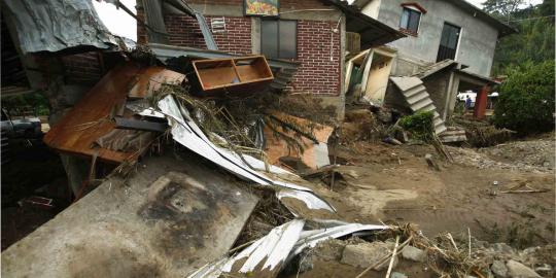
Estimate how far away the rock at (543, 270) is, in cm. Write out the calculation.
Edges: (534, 269), (554, 269)
Real span ≈ 16.9 cm
Apparent span = 554 − 534 = 20 px
Focal length ≈ 350 px
Distance from the camera = focal length × real span / apparent span = 350 × 16.9 / 20 = 295.7 cm
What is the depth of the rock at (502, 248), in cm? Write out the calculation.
Edges: (492, 245), (514, 251)
Real span ≈ 23.1 cm
Apparent span = √((514 − 492)² + (251 − 245)²) = 23 px
Distance from the camera = focal length × real span / apparent span = 350 × 23.1 / 23 = 351.5 cm
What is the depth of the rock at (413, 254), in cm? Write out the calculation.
Edges: (400, 251), (425, 258)
Real span ≈ 23.4 cm
Apparent span = √((425 − 400)² + (258 − 251)²) = 26 px
Distance from the camera = focal length × real span / apparent span = 350 × 23.4 / 26 = 315.0 cm
